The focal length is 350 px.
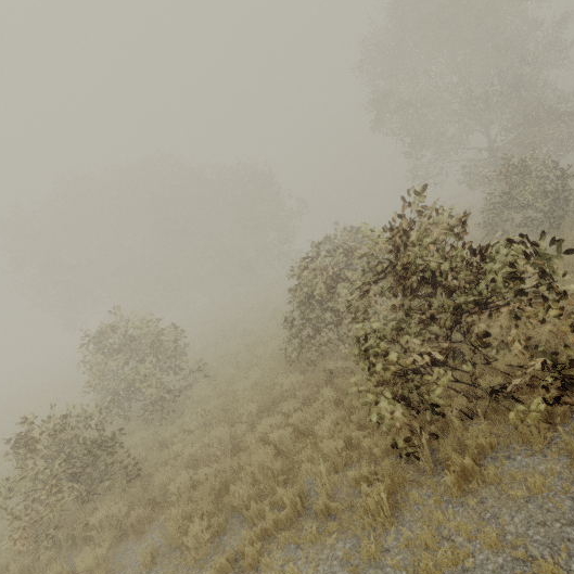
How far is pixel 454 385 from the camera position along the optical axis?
6.34 meters

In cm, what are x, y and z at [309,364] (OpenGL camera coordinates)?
(72, -233, -1071)

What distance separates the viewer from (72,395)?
21.2m

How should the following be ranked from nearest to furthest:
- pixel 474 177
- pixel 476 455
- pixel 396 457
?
pixel 476 455 → pixel 396 457 → pixel 474 177

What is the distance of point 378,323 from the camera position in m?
5.15

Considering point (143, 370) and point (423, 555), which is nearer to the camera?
point (423, 555)

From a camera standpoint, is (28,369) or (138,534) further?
(28,369)

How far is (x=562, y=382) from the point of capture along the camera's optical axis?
16.0 feet

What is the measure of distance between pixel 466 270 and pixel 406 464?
10.2 feet

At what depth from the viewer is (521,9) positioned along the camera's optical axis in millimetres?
21244

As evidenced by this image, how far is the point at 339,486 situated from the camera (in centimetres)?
548

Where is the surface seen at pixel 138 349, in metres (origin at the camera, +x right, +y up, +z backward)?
(-4.69, -1.97, -11.37)

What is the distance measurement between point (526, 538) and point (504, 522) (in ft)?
0.81

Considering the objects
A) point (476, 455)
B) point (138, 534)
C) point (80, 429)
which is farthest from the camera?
point (80, 429)

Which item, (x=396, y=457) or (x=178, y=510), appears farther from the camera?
(x=178, y=510)

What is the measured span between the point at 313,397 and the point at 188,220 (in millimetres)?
26072

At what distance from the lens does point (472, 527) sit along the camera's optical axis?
402cm

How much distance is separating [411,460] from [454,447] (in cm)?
89

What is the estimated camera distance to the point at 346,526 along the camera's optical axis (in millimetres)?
4771

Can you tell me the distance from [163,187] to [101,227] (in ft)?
23.0

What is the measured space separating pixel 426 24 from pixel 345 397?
85.0ft

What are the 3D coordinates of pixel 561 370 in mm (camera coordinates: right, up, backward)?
(3858, -1167, -4784)
